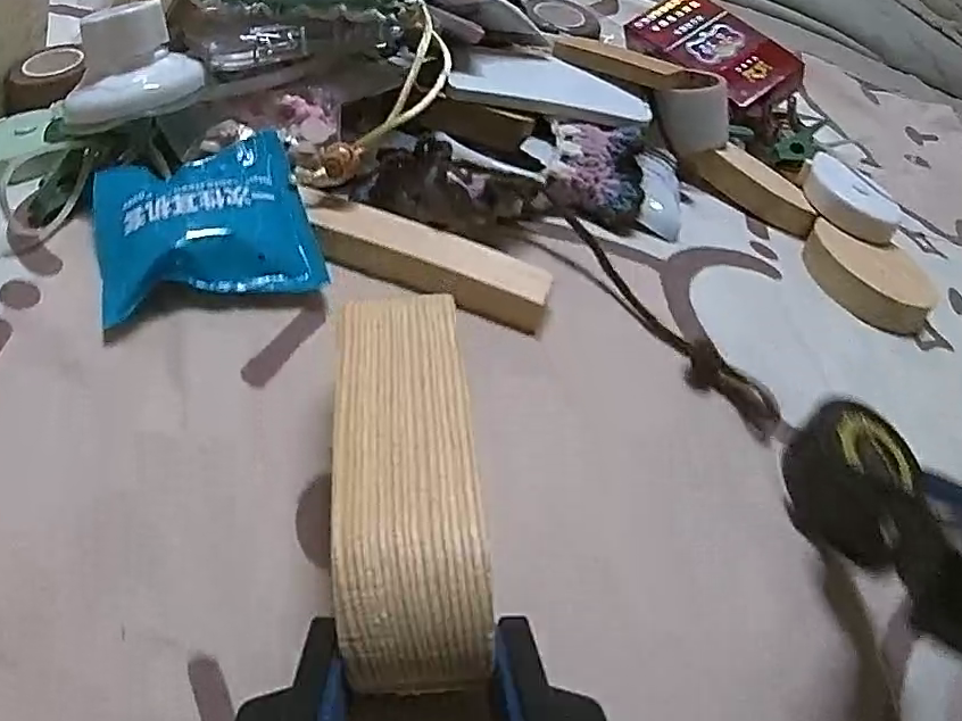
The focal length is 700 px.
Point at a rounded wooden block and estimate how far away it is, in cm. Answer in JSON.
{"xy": [408, 481], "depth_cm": 11.2}
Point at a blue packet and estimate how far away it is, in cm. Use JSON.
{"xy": [202, 220], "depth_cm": 18.3}
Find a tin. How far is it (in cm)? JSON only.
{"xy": [853, 481], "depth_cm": 14.8}
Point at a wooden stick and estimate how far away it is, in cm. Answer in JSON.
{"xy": [430, 260], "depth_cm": 19.6}
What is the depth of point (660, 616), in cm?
14.7
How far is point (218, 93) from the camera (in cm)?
20.4
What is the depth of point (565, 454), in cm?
17.1
